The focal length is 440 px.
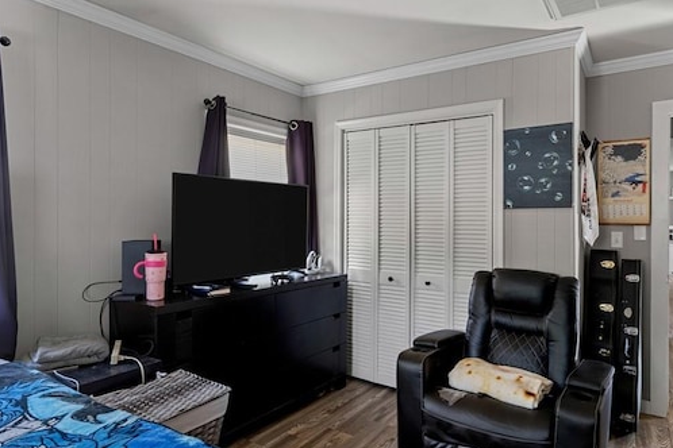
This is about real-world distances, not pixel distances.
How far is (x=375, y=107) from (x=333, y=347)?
2.04 meters

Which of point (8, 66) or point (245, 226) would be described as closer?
point (8, 66)

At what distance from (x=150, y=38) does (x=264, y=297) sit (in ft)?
6.07

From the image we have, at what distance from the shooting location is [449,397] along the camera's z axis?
7.60ft

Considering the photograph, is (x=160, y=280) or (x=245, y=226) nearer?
(x=160, y=280)

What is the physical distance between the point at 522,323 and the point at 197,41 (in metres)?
2.82

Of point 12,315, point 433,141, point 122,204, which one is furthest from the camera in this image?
point 433,141

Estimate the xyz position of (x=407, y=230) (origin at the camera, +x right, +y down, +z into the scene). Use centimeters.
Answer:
(59, 5, 359)

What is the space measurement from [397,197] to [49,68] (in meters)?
2.46

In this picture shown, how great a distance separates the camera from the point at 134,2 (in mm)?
2519

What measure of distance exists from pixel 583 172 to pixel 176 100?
2.86m

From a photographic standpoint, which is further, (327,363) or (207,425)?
(327,363)

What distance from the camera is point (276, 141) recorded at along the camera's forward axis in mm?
3915

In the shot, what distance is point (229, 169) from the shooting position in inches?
132

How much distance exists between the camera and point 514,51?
3005 millimetres

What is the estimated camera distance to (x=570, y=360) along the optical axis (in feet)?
7.88

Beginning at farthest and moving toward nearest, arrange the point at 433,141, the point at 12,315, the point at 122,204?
1. the point at 433,141
2. the point at 122,204
3. the point at 12,315

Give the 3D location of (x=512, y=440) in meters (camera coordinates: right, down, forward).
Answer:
(0.82, 1.00, 2.05)

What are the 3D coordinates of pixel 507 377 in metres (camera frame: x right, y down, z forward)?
(0.89, 0.80, 2.29)

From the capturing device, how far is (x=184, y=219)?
8.79 feet

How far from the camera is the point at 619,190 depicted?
323 cm

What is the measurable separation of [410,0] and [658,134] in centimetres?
215

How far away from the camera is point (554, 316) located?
2459 mm
